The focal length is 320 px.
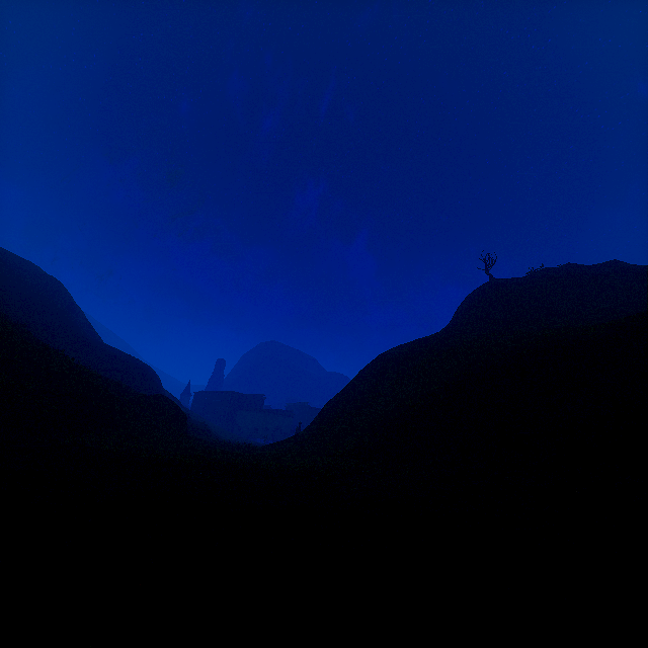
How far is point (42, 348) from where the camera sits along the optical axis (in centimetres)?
2034

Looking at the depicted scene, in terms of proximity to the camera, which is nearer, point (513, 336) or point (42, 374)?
point (42, 374)

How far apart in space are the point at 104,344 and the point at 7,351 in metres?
38.0

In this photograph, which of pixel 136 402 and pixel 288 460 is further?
pixel 136 402

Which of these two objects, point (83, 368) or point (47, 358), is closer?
point (47, 358)

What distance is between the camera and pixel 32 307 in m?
39.2

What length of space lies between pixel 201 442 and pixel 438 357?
19637 millimetres

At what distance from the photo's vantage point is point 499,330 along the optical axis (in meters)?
25.0

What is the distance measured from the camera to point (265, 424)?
7644 centimetres

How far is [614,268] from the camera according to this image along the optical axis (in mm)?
32000

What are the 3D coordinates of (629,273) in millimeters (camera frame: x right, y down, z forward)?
(28958, -4754, 30734)

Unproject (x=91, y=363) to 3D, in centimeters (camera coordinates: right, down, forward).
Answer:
(-2759, 475, 3847)

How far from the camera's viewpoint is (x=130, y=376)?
4197 centimetres

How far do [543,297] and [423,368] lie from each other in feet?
55.4

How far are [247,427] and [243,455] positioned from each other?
61.8 m

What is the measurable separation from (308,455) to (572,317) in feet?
75.8

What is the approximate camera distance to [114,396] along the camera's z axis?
20.3 metres

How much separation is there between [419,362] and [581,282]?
20088 mm

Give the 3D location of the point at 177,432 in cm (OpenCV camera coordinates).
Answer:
(-1116, 830, 2470)

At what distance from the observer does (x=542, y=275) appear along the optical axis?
1340 inches

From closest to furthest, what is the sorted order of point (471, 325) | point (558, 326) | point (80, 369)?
point (80, 369) < point (558, 326) < point (471, 325)

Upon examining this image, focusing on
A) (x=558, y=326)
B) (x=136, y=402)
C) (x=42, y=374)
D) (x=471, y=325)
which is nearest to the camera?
(x=42, y=374)

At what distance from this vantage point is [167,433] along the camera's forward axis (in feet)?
72.8
